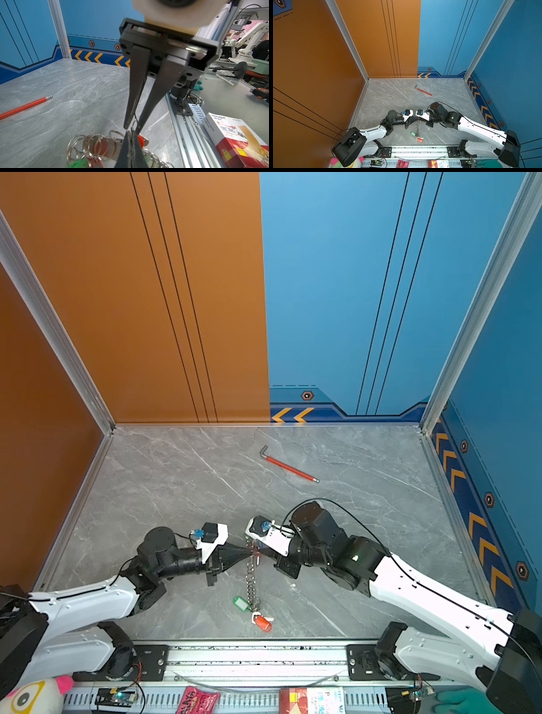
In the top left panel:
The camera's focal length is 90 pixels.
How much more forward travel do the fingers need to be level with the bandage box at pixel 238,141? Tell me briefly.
Roughly 8 cm ahead of the tips.
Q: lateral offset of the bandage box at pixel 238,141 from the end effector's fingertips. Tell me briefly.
Approximately 27 cm to the right.
